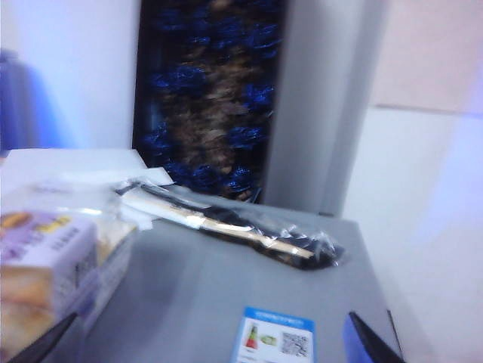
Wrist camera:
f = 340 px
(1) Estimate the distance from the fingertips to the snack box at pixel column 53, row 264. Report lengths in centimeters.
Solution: 8.8
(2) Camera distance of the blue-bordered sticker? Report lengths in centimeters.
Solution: 20.7
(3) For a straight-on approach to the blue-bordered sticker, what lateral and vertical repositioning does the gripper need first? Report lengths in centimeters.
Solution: right 2.6, down 10.6
